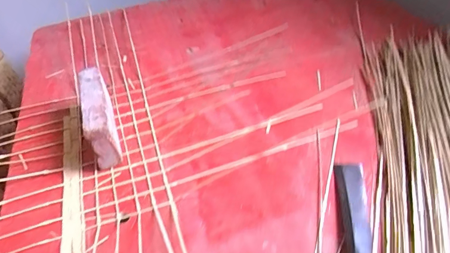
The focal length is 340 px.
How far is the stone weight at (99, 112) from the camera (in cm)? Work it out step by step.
Edge pixels: (87, 67), (108, 168)
Real span: about 22.3 cm
Span in pixels = sqrt((108 - 87)^2 + (168 - 67)^2) = 103 px
Distance from the camera = focal length * real span / span in pixels = 340 * 22.3 / 103 = 73.6 cm
